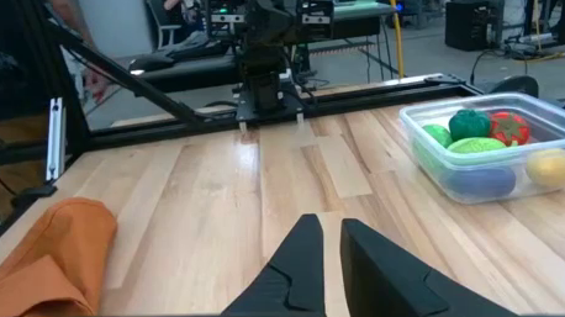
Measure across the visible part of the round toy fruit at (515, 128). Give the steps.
True size: about 4.6 cm
Endpoints: (491, 128), (529, 128)
Apparent size = 529 - 491 = 38 px
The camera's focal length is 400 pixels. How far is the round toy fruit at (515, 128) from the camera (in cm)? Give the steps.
Depth = focal length * true size / apparent size = 400 * 4.6 / 38 = 48.4 cm
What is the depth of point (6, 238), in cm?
49.7
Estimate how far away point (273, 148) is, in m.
0.653
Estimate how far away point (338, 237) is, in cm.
9.3
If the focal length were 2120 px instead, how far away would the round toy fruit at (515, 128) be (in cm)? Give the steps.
Depth = focal length * true size / apparent size = 2120 * 4.6 / 38 = 256.6 cm
